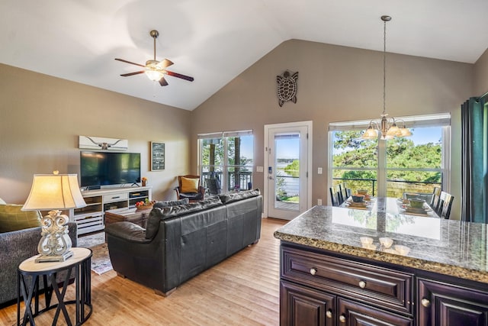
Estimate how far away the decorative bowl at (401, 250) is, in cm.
108.8
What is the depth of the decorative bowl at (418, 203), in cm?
257.6
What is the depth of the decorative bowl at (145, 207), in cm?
398.0
